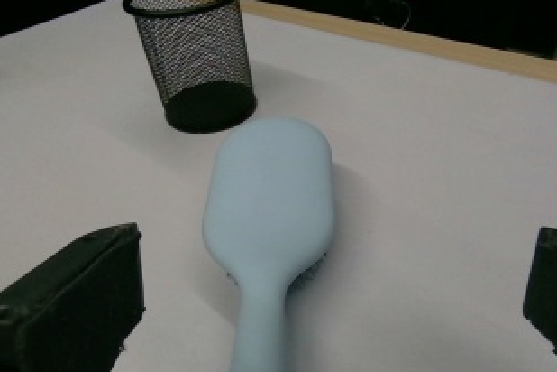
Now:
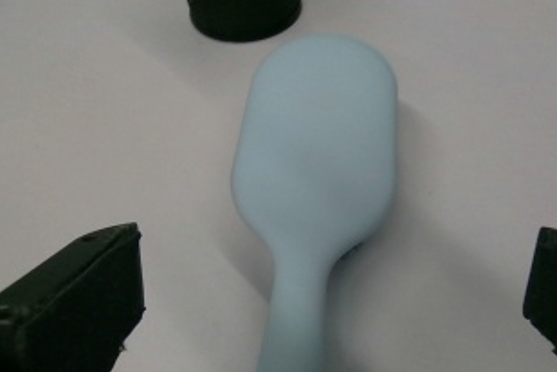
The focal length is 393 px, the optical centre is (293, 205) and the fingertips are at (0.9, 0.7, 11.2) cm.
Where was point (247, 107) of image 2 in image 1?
[213, 173]
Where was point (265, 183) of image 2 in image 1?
[229, 224]
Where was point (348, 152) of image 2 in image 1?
[294, 196]
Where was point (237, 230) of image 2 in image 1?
[208, 274]
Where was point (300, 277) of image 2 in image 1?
[261, 296]
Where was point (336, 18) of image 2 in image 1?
[283, 109]
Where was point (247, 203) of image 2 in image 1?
[216, 242]
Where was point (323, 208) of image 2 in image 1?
[276, 239]
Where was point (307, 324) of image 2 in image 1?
[269, 335]
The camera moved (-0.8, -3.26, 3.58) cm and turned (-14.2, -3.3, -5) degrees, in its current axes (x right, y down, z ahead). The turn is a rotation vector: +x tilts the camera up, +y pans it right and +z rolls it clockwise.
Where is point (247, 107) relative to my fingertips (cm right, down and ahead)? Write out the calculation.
Same point in image 1: (213, 173)
Lens distortion: small
With the camera's turn undone = (213, 173) rotated by (14.2, 3.3, 5) degrees = (240, 65)
Parallax in y = 65 − 107 = -42 px
Pixels from centre = 65 − 205 = -140 px
Depth = (focal length × move down − pixels from centre × move ahead) / parallax = (393 × (-3.26) − (-140) × 3.58) / (-42) = (-1281.18 − (-501.2)) / (-42) = -779.98 / (-42) = 18.6 cm
Right of the camera = (x − centre x) × depth / focal length = (247 − 293) × 18.6 / 393 = -2.2 cm
Down from the camera = (y − centre y) × depth / focal length = (107 − 205) × 18.6 / 393 = -4.6 cm
From the fingertips = (right, down, depth) − fingertips = (-2.2, -4.6, 18.6) − (0.9, 0.7, 11.2) = (-3.1, -5.3, 7.4) cm
If I closed now, would that point be between the fingertips? no
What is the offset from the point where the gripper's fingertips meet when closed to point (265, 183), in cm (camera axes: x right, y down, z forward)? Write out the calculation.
Same point in image 1: (229, 224)
Lens distortion: small
With the camera's turn undone = (229, 224) rotated by (14.2, 3.3, 5) degrees = (254, 121)
Parallax in y = 121 − 183 = -62 px
Pixels from centre = 121 − 205 = -84 px
Depth = (focal length × move down − pixels from centre × move ahead) / parallax = (393 × (-3.26) − (-84) × 3.58) / (-62) = (-1281.18 − (-300.72)) / (-62) = -980.46 / (-62) = 15.8 cm
Right of the camera = (x − centre x) × depth / focal length = (265 − 293) × 15.8 / 393 = -1.1 cm
Down from the camera = (y − centre y) × depth / focal length = (183 − 205) × 15.8 / 393 = -0.9 cm
From the fingertips = (right, down, depth) − fingertips = (-1.1, -0.9, 15.8) − (0.9, 0.7, 11.2) = (-2.0, -1.6, 4.6) cm
If I closed now, would that point be between the fingertips? no
